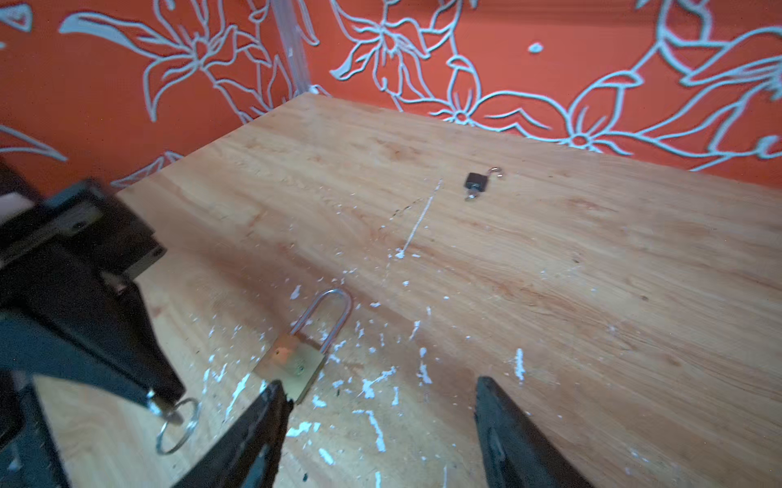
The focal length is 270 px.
Q1. Should the hand be moved left or right to match up with the brass padlock?
A1. Left.

Q2. How far away from the viewer does the brass padlock sit, in metres?
A2. 0.265 m.

